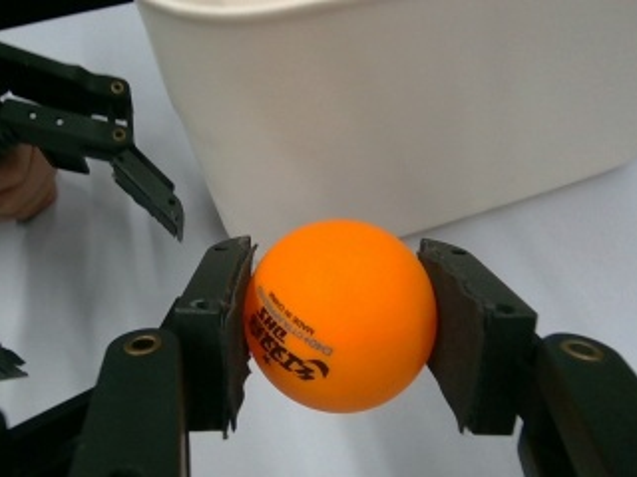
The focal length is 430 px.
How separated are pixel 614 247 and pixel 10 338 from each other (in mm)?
319

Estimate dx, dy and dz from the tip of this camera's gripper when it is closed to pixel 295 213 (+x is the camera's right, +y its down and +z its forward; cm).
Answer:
(-1.1, -1.7, 6.6)

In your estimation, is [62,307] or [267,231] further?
[62,307]

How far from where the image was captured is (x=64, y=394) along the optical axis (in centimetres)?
19.8

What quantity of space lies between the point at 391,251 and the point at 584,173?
214 millimetres

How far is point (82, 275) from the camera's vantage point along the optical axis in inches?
9.01

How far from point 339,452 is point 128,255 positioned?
150 millimetres

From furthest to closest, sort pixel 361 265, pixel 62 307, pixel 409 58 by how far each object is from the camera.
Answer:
pixel 62 307, pixel 409 58, pixel 361 265

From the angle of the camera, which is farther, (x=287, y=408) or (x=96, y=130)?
(x=287, y=408)

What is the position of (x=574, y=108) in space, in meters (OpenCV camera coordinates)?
(0.100, -0.051, 0.175)

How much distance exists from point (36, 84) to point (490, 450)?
246 millimetres

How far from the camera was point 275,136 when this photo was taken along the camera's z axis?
13.3cm

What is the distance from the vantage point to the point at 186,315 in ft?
0.20

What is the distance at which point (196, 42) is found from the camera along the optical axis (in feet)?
0.33

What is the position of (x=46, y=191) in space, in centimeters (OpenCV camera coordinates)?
(-15.5, -2.7, 23.6)

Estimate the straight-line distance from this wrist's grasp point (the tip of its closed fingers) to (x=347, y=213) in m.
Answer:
0.08

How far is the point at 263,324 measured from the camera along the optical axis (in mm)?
71

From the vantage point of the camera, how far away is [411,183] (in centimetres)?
18.7

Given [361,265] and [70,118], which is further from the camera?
[70,118]

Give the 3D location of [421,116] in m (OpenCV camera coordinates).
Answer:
(0.034, -0.041, 0.147)

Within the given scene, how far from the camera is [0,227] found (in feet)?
0.80

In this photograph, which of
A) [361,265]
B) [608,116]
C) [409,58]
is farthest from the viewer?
[608,116]

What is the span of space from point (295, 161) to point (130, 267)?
0.13 meters

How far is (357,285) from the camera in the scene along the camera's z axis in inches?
2.73

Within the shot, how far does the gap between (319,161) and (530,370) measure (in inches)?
4.04

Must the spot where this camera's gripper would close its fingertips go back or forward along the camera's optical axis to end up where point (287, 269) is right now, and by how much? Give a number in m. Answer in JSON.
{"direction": "back", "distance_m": 0.040}

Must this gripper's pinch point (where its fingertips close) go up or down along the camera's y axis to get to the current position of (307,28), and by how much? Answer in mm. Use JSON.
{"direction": "up", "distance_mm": 56}
